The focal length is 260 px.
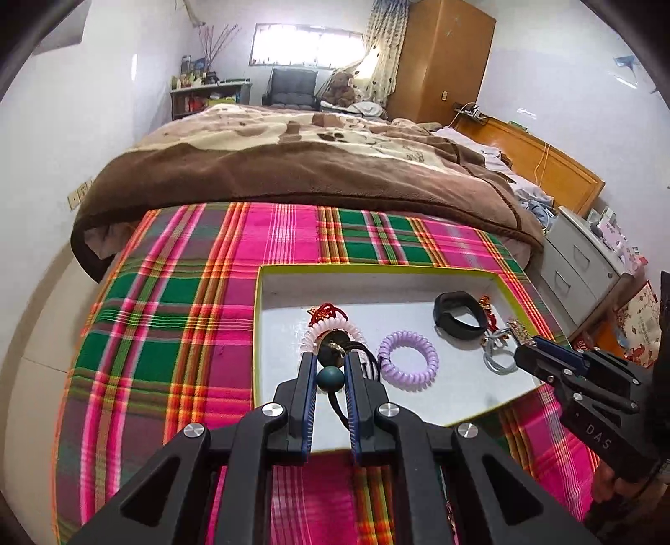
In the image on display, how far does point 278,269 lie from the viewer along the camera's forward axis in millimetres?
220

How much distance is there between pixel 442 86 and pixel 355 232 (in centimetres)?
221.7

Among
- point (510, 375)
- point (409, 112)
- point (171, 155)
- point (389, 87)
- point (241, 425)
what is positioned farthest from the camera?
point (389, 87)

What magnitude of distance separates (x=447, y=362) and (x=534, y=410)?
0.406ft

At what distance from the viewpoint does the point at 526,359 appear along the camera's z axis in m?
0.14

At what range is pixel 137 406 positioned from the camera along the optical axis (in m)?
0.14

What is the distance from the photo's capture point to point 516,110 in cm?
116.3

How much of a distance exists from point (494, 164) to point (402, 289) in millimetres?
1510

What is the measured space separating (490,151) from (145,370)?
1966 mm

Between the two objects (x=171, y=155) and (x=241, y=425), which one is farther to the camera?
(x=171, y=155)

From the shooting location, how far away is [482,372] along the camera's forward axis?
208 millimetres

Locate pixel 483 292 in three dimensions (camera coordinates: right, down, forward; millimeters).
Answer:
(189, -1, 282)

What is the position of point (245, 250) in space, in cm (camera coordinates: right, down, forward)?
(-9.7, -4.8, 27.4)

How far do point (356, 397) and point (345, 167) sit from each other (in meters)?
0.71

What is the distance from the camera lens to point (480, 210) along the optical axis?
71.9 centimetres

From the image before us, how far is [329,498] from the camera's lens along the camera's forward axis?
126mm

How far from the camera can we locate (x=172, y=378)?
0.16 metres

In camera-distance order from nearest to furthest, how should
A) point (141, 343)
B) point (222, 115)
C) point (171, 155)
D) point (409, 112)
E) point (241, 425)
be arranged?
point (241, 425) → point (141, 343) → point (171, 155) → point (222, 115) → point (409, 112)

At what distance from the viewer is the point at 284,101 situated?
1.92 m

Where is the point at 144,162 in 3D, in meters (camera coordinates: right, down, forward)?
(-0.509, -0.356, 0.490)

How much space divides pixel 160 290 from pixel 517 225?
3.415 feet

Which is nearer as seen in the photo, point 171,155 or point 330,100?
point 171,155

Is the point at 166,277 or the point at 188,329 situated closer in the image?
the point at 188,329
